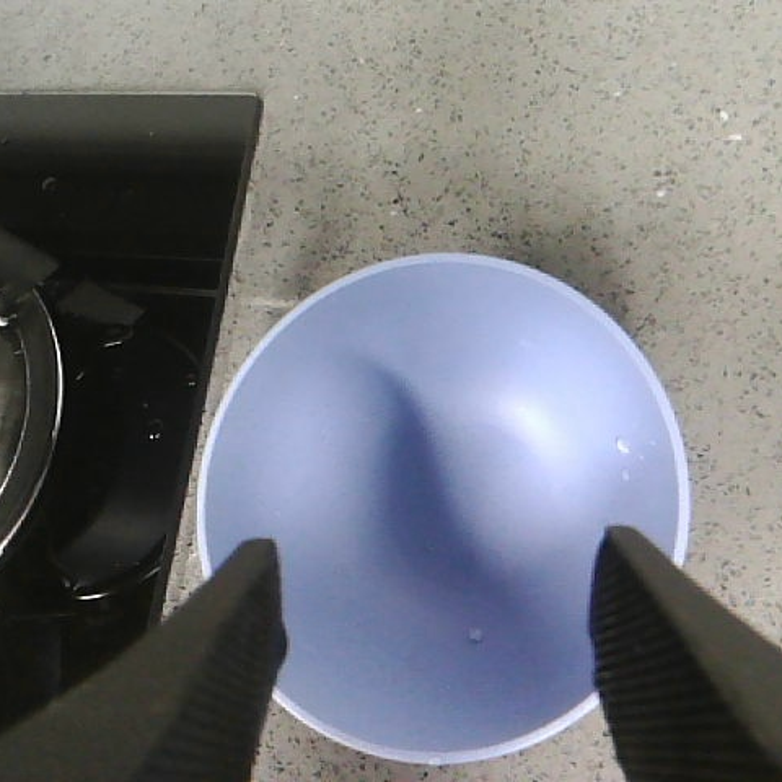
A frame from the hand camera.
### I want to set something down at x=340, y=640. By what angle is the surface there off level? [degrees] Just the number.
60

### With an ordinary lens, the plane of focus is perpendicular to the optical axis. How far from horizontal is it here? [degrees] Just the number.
21

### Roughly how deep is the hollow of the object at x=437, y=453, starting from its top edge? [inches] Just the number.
2.5

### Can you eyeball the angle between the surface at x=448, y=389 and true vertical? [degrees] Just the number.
67

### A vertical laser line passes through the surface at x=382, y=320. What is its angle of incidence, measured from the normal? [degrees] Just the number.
76

